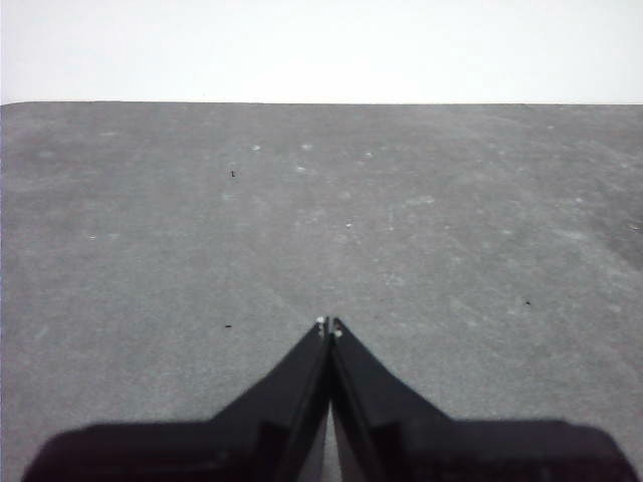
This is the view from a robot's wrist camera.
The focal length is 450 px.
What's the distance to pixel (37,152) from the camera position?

Roughly 54.0 centimetres from the viewpoint.

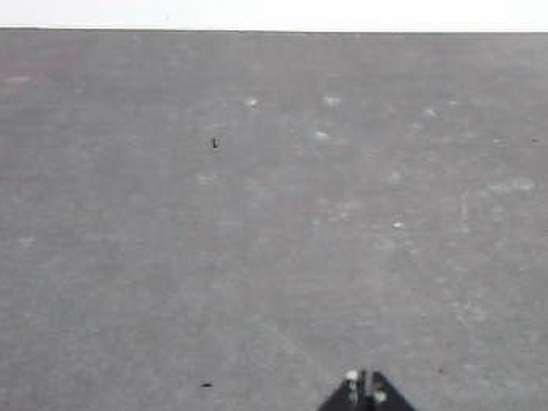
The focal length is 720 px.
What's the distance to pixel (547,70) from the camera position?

Roughly 67.2 centimetres from the viewpoint.

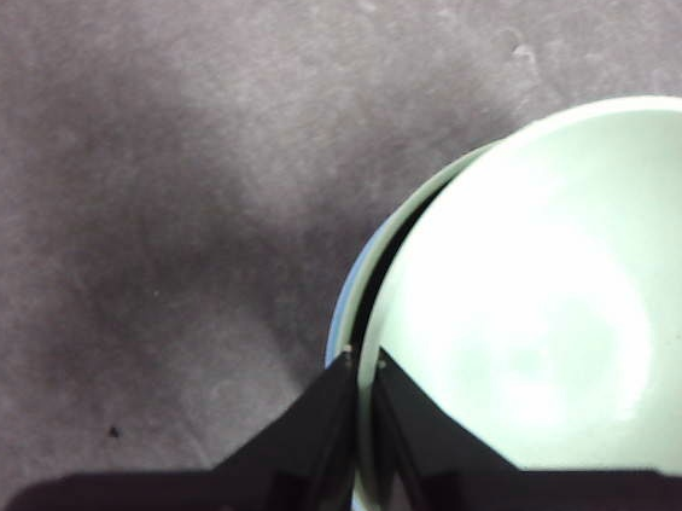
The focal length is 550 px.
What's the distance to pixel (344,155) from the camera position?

Roughly 23.2 centimetres from the viewpoint.

